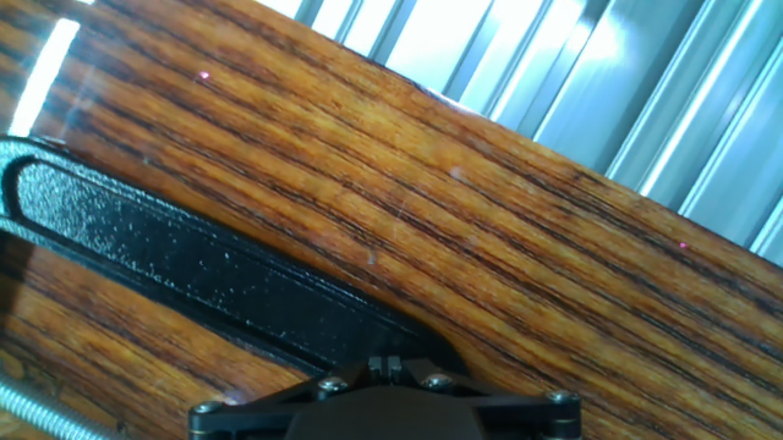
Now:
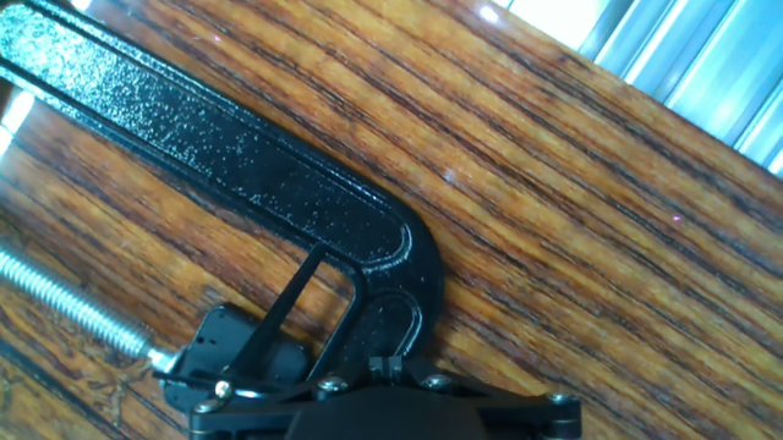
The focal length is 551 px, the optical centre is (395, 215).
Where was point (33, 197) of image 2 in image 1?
[64, 343]
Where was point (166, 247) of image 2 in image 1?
[199, 383]
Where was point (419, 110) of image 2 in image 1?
[438, 234]
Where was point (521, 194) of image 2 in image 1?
[547, 310]
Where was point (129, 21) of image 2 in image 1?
[145, 168]
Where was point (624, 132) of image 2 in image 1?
[643, 244]
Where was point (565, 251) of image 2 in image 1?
[595, 362]
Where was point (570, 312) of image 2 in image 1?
[604, 421]
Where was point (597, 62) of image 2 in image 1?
[611, 178]
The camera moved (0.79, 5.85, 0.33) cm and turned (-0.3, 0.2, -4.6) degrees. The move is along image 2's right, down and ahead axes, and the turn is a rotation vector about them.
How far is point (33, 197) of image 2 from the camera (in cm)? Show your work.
Match in image 1: (64, 343)
Lens distortion: small
With the camera's turn undone = (64, 343) rotated by (0.3, -0.2, 4.6) degrees = (53, 313)
Shift in y = 313 − 197 = 116 px
Pixels from centre = 313 − 215 = 98 px
Depth = (focal length × move down − pixels from centre × move ahead) / shift = (551 × 5.85 − 98 × 0.33) / 116 = (3223.35 − 32.34) / 116 = 3191.01 / 116 = 27.5 cm
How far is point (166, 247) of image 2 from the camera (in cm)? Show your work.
Match in image 1: (199, 383)
Lens distortion: small
With the camera's turn undone = (199, 383) rotated by (0.3, -0.2, 4.6) degrees = (184, 364)
Shift in y = 364 − 247 = 117 px
Pixels from centre = 364 − 215 = 149 px
Depth = (focal length × move down − pixels from centre × move ahead) / shift = (551 × 5.85 − 149 × 0.33) / 117 = (3223.35 − 49.17) / 117 = 3174.18 / 117 = 27.1 cm
